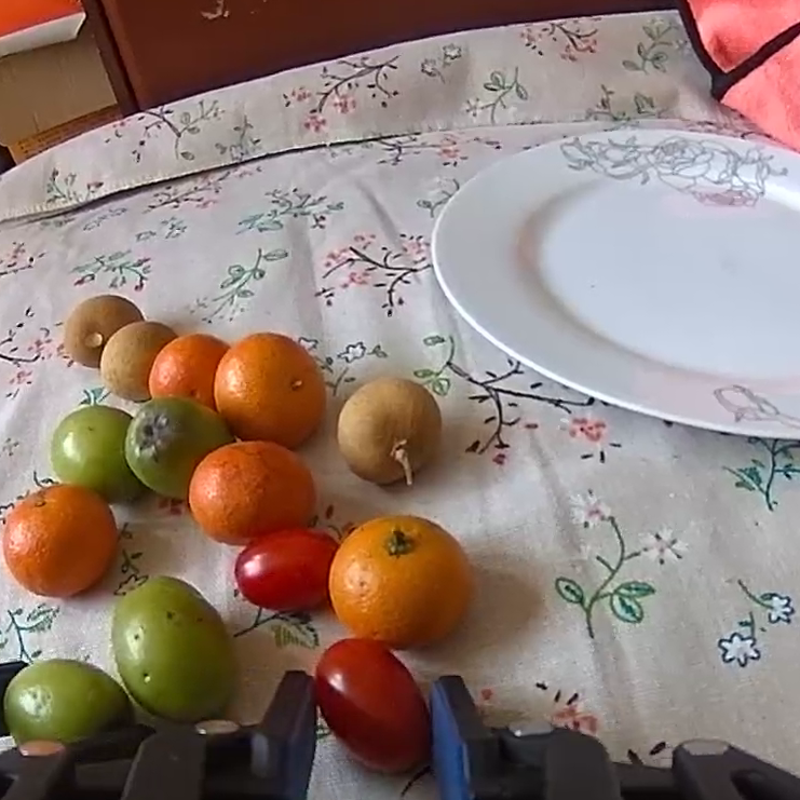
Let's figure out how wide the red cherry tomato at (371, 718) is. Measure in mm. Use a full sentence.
The real-world width of the red cherry tomato at (371, 718) is close to 19 mm.
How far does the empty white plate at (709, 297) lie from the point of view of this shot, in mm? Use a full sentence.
The distance from the camera to the empty white plate at (709, 297) is 250 mm.
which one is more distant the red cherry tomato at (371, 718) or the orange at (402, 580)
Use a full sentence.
Comparing the orange at (402, 580) and the red cherry tomato at (371, 718), the more distant object is the orange.
